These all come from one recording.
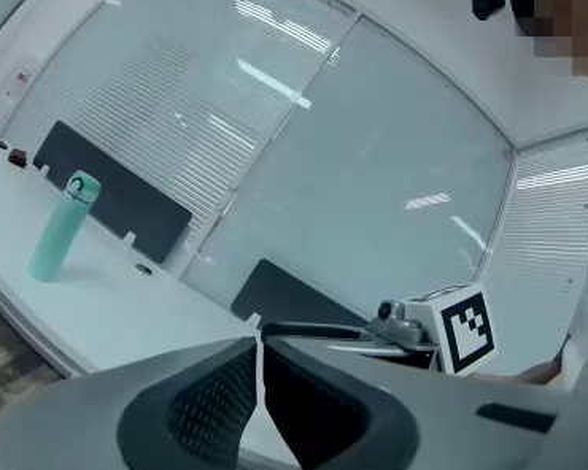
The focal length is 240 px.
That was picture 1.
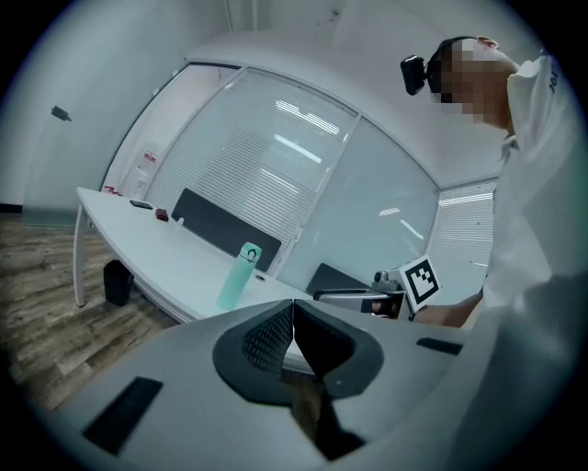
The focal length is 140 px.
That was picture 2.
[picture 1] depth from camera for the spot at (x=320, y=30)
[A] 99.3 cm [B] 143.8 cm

A

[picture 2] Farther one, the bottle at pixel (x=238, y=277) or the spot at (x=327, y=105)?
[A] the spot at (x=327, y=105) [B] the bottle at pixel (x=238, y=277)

A

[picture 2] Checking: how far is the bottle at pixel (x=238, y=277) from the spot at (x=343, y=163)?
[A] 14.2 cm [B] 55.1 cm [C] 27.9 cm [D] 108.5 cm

D

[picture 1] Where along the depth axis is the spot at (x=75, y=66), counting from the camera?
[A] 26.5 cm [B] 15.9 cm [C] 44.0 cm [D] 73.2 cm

D

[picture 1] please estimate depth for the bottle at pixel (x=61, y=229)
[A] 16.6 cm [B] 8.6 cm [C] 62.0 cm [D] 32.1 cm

D

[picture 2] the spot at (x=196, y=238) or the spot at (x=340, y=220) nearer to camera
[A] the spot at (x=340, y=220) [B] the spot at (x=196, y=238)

B

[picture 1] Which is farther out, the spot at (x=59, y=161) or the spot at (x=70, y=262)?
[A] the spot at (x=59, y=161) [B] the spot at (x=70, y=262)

A

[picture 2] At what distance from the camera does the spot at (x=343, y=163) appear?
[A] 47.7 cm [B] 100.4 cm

B

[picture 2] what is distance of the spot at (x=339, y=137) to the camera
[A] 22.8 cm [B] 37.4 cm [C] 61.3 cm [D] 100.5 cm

D

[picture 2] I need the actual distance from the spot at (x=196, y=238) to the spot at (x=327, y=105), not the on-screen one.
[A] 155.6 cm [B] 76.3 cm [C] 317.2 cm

A

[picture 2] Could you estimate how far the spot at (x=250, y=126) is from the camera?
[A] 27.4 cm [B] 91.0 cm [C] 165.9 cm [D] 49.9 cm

B

